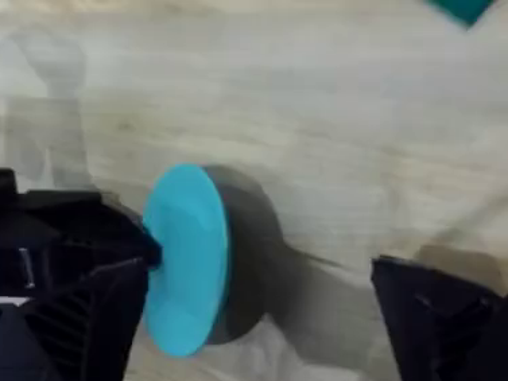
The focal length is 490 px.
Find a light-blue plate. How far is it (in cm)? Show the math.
Location: (186, 224)
Edge pixels: (185, 164), (188, 354)
Size in the image = sqrt((188 - 185)^2 + (354 - 164)^2) = 190 px
Real size ≈ 11.3 cm
Distance from the camera = focal length * real size / size in the image = 490 * 11.3 / 190 = 29.1 cm
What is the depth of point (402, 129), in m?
0.253
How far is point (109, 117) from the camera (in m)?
0.363
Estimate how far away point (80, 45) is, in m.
0.383
